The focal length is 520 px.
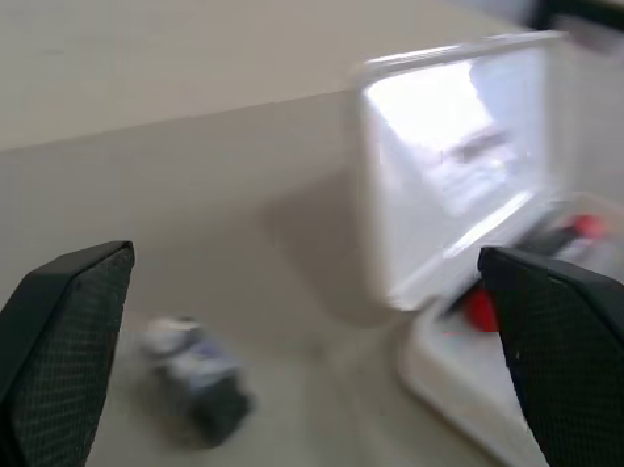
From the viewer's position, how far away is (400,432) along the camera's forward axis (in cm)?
15.6

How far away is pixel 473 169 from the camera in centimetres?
22.2

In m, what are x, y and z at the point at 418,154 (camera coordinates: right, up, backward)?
(0.039, 0.029, -0.193)

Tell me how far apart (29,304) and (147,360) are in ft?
0.306

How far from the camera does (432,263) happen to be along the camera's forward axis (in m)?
0.198

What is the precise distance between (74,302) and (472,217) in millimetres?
183

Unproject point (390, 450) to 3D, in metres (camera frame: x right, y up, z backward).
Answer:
(0.022, -0.063, -0.151)

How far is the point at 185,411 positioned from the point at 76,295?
81 mm

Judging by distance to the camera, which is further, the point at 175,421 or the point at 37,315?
the point at 175,421

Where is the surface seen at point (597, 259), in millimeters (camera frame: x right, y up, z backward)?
(135, -12, -255)

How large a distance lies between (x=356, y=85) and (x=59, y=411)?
0.436 feet

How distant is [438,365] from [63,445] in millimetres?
122

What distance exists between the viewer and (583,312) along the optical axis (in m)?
0.074

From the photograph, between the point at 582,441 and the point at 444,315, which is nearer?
the point at 582,441

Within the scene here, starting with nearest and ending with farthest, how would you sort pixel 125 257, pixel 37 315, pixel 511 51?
pixel 37 315 < pixel 125 257 < pixel 511 51

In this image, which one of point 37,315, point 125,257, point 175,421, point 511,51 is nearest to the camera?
point 37,315

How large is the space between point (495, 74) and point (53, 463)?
21.5cm

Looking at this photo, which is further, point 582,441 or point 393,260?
point 393,260

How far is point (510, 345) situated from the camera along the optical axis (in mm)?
93

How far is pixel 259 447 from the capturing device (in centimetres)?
14.3

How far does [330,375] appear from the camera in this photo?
168mm

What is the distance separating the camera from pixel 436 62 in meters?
0.193

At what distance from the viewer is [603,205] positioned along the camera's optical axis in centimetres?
28.7
